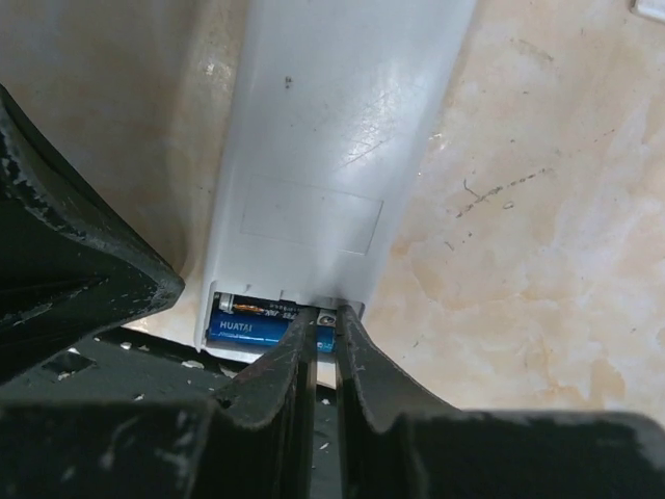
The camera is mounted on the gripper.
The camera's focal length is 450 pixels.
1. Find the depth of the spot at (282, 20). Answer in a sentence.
That's 10.5 cm.
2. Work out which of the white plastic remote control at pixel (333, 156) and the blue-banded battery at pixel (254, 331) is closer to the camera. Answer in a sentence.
Pretty sure it's the white plastic remote control.
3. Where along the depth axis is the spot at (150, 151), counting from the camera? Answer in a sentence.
The spot at (150, 151) sits about 13.2 cm away.
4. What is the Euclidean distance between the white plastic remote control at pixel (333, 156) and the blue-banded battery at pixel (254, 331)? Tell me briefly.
Just about 6.3 cm.
